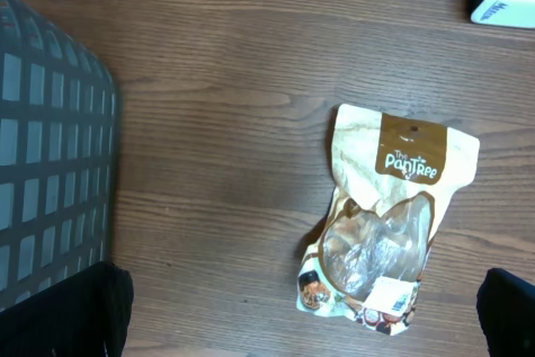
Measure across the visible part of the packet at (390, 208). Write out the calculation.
Physical size ~ 21.3 cm
Opposite edges: (363, 324), (411, 121)
Apparent size = sqrt((411 - 363)**2 + (324 - 121)**2) = 209 px
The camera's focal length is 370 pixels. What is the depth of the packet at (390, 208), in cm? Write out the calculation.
Distance = focal length * physical size / apparent size = 370 * 21.3 / 209 = 37.7 cm
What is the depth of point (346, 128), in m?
0.365
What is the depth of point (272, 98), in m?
0.393
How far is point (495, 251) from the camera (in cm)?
40.1
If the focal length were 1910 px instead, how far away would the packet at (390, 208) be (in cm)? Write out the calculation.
Distance = focal length * physical size / apparent size = 1910 * 21.3 / 209 = 194.7 cm
